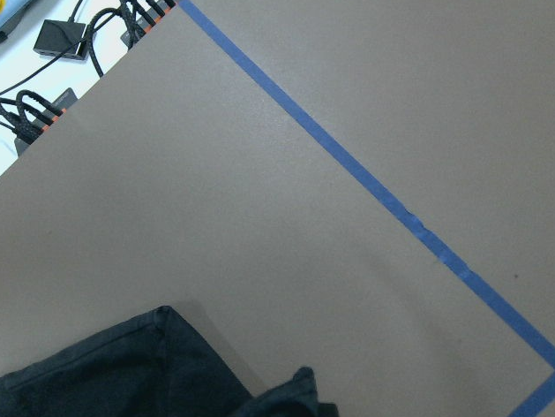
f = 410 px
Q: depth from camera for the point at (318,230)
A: ~29.4 centimetres.
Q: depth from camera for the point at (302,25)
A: ~33.3 centimetres.
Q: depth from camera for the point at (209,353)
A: ~28.6 centimetres.
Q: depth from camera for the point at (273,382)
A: ~27.8 centimetres.
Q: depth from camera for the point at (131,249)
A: ~32.3 centimetres.
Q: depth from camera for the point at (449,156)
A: ~28.4 centimetres.
